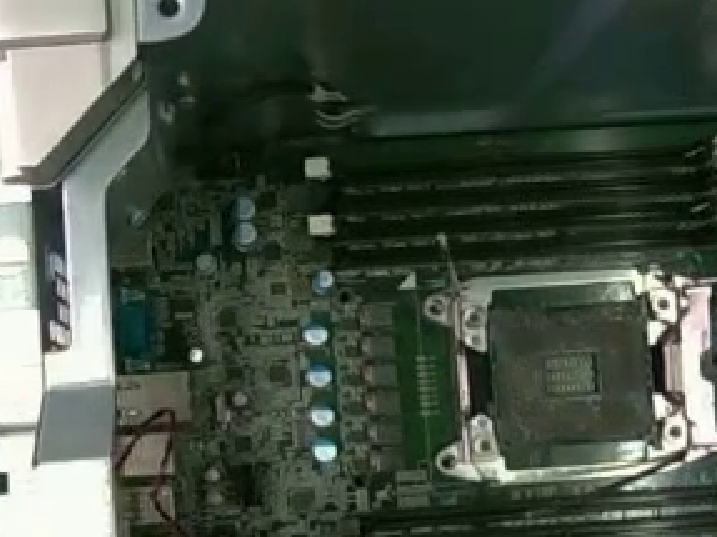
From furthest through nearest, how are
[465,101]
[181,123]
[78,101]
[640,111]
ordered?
[640,111] > [465,101] > [181,123] > [78,101]

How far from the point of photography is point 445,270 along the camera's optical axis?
37.0 cm

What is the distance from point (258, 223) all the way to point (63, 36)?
0.518 ft

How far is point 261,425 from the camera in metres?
0.35

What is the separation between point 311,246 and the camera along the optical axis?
36.2cm

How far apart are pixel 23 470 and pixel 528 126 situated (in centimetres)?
22.8

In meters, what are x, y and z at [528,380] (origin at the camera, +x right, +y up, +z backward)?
(0.061, -0.041, -0.364)

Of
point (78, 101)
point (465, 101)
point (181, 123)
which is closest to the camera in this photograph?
point (78, 101)

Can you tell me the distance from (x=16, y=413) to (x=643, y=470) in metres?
0.23

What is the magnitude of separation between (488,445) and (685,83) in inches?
5.52

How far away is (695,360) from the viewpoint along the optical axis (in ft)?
1.20

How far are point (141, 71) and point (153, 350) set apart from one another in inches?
5.82

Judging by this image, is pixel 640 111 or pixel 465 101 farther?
pixel 640 111

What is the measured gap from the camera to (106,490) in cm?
19.7

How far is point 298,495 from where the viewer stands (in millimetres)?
349

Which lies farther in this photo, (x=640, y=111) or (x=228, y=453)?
(x=640, y=111)

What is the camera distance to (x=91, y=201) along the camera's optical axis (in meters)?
0.22

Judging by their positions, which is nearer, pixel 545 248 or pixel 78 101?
pixel 78 101

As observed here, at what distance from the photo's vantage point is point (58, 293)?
0.719 ft

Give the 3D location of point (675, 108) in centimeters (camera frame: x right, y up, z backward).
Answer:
(11.4, 5.6, -37.8)

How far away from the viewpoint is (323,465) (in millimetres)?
352

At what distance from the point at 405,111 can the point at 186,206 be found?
0.09 metres

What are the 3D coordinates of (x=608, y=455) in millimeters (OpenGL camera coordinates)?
(91, -69, -363)
